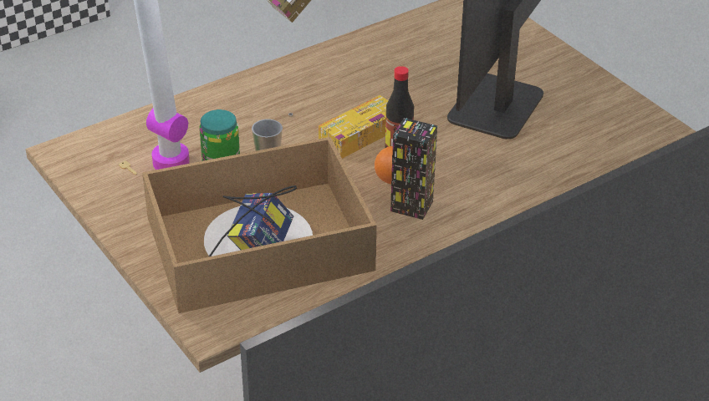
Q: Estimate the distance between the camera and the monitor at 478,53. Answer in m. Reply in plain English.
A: Looking through the camera, the monitor at 478,53 is about 2.84 metres away.
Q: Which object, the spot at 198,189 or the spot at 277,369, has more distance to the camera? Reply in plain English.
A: Comparing how far the spot at 198,189 and the spot at 277,369 are from the camera, the farther is the spot at 198,189.
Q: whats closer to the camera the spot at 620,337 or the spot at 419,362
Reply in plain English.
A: When the spot at 620,337 and the spot at 419,362 are compared by distance to the camera, the closer is the spot at 419,362.
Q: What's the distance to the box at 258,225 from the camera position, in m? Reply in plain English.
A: The photo places the box at 258,225 at a depth of 2.60 metres.
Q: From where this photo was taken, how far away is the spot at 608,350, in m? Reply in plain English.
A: The photo places the spot at 608,350 at a depth of 2.91 metres.
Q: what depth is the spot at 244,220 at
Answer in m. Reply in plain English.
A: The photo places the spot at 244,220 at a depth of 2.63 metres.
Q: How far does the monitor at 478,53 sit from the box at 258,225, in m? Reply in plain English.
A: The distance from the box at 258,225 to the monitor at 478,53 is 0.63 metres.
